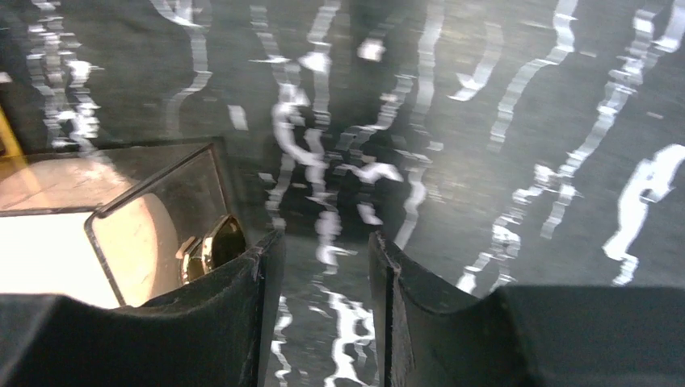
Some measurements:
<question>How far away does point x=292, y=111 sit from the point where this was shot? I need it in inches. Return JSON.</question>
<answer>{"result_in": 5.5}</answer>
<question>From this vantage point, how far off is point x=326, y=361? I need it in inches. Return JSON.</question>
<answer>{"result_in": 7.8}</answer>
<question>I want to know how far point x=124, y=134 is from the camera. I need it in inches. Return JSON.</question>
<answer>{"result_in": 6.0}</answer>
<question>Report the depth value at point x=227, y=222. I need it in inches. Return JSON.</question>
<answer>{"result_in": 6.0}</answer>
